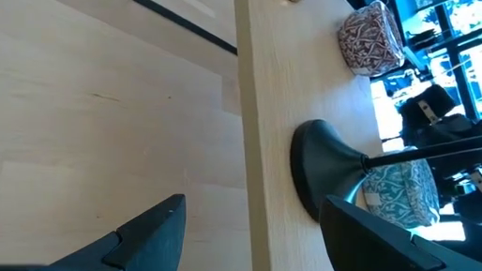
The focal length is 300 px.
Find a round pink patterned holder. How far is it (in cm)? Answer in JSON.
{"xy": [369, 42], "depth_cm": 25.7}
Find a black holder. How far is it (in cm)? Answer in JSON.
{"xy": [330, 167], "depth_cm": 17.4}
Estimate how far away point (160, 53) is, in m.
0.32
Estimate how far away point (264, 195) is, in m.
0.15
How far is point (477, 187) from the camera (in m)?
0.36
